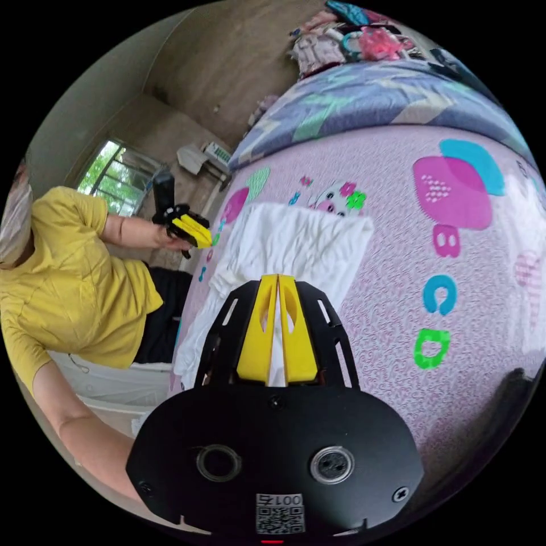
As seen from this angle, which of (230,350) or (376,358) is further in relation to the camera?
(376,358)

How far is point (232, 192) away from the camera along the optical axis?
548mm

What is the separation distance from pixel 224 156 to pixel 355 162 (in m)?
3.458

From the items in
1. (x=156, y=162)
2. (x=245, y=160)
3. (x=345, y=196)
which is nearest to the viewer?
(x=345, y=196)

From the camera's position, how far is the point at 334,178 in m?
0.261

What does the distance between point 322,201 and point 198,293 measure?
430 mm

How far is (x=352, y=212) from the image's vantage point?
0.222 m

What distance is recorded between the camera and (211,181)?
9.561 ft

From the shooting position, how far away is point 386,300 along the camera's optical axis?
16.2 cm

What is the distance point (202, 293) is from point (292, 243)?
0.319 m

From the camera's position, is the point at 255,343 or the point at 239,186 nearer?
the point at 255,343

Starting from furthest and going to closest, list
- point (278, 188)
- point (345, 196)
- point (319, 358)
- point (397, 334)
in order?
point (278, 188)
point (345, 196)
point (397, 334)
point (319, 358)

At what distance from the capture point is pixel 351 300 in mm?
191

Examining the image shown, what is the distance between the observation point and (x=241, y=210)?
0.450 metres

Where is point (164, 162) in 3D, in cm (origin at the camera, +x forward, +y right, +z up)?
(220.9, -219.7, 230.6)

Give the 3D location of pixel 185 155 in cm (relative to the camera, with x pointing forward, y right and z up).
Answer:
(213.2, -164.1, 224.8)

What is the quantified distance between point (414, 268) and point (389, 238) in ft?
0.172

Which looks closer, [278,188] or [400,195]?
[400,195]

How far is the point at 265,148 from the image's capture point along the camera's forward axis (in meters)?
0.427

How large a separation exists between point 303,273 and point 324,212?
11.2 centimetres

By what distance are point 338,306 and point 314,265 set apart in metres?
0.075

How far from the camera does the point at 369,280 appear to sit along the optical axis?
0.595 feet

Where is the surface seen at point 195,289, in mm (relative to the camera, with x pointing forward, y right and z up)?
(500, -269, -33)
